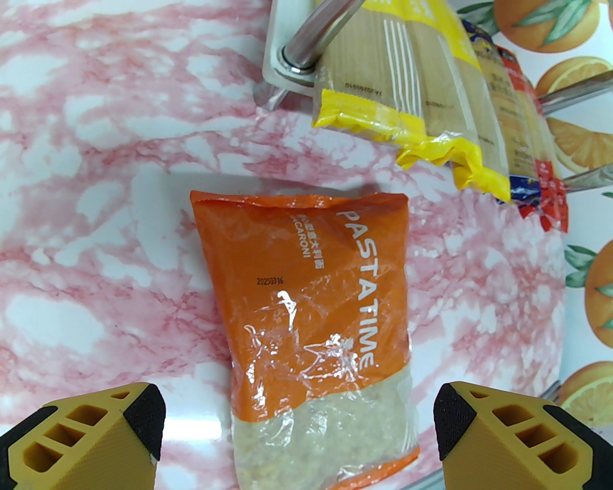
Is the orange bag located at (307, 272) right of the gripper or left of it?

right

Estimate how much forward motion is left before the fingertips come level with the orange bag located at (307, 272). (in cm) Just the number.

11.0

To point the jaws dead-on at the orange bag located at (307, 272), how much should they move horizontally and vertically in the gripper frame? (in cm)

1.6 right; 2.3 down

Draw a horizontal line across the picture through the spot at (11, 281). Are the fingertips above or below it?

below

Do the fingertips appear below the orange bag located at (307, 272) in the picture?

yes

